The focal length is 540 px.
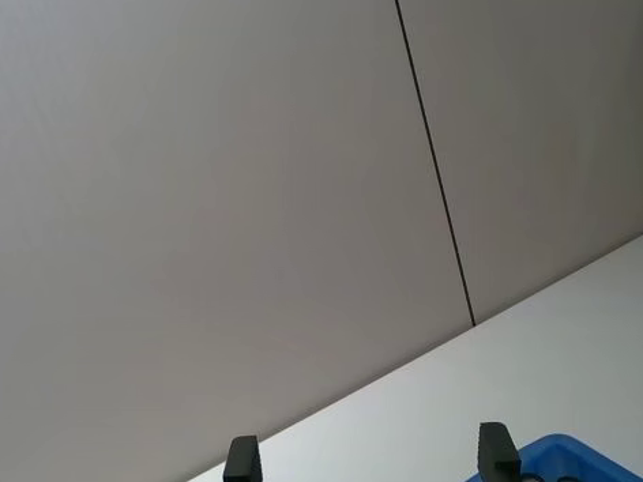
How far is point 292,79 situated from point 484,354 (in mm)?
355

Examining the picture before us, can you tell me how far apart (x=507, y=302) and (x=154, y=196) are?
448mm

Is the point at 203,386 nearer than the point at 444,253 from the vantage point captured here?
Yes

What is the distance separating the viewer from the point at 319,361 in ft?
1.88

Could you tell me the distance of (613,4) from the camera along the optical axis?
681 mm

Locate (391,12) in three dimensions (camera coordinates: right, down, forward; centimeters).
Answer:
(7.3, -23.6, 56.3)

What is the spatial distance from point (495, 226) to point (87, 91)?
1.525 ft

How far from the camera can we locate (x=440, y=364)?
0.59 meters

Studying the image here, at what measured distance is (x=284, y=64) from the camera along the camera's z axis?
20.60 inches

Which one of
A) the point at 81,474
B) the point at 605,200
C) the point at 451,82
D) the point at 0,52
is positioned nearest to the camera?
the point at 0,52

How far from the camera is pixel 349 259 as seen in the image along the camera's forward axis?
57.6 cm

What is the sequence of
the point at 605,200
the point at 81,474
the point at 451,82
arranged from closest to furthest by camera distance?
1. the point at 81,474
2. the point at 451,82
3. the point at 605,200

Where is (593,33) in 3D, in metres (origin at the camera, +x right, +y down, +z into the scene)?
(0.343, -0.262, 0.674)

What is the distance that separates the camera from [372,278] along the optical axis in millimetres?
591

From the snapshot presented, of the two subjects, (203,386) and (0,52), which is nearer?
(0,52)

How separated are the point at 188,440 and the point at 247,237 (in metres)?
0.21

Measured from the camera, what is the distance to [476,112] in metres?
0.62

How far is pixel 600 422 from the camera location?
42.7cm

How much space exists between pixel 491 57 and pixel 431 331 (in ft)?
1.07

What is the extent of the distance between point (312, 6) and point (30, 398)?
1.444 ft

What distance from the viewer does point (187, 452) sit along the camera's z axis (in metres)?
0.52

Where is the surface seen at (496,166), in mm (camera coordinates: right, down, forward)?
(211, -89, 643)

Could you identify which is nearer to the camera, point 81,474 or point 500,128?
point 81,474
